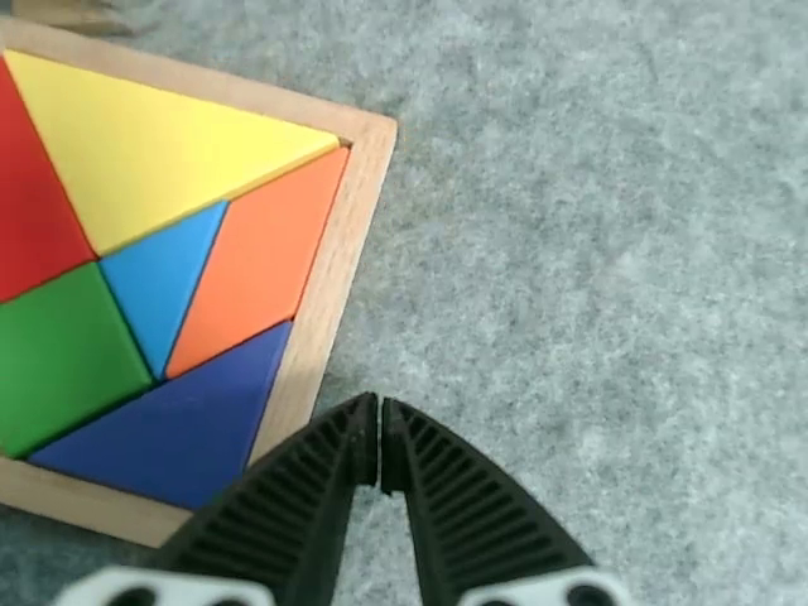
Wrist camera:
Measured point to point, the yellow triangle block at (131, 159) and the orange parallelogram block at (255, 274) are 5 cm apart.
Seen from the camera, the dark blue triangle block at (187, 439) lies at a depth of 13 cm.
